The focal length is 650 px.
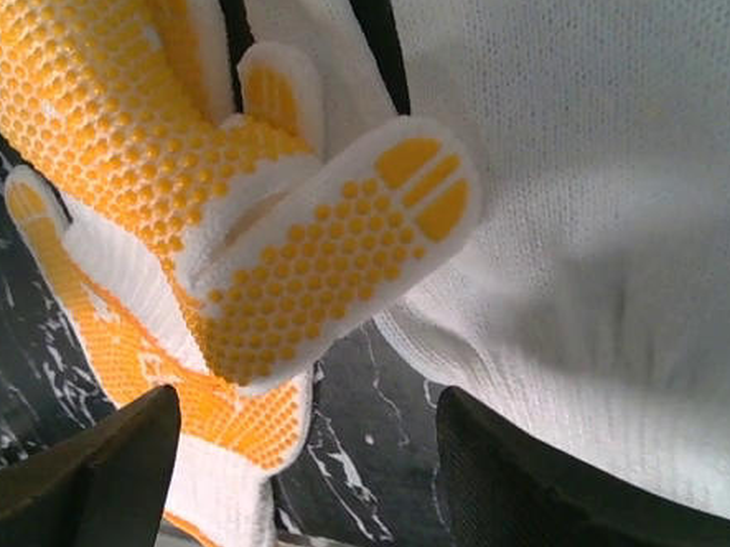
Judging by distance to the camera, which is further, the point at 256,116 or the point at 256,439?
the point at 256,439

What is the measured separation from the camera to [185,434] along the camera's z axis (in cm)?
25.6

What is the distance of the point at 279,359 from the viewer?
140 millimetres

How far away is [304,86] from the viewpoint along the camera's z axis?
15.5cm

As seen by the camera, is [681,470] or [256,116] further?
[256,116]

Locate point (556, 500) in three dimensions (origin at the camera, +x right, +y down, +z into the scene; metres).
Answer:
(0.025, 0.029, 0.083)

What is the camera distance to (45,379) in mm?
326

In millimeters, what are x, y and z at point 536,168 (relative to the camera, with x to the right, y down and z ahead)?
(35, -21, 137)

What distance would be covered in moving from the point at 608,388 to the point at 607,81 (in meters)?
0.07

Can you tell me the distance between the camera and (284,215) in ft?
0.44

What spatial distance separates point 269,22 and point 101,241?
94 millimetres

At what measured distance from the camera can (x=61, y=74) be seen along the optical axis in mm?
142

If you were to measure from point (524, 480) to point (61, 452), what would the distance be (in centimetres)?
7.1

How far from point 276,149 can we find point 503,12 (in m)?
0.05

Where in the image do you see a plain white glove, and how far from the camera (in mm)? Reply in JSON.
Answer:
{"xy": [615, 162], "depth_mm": 128}

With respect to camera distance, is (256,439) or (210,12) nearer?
(210,12)

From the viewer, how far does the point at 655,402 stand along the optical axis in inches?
5.53

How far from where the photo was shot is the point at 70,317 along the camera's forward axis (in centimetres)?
27.1
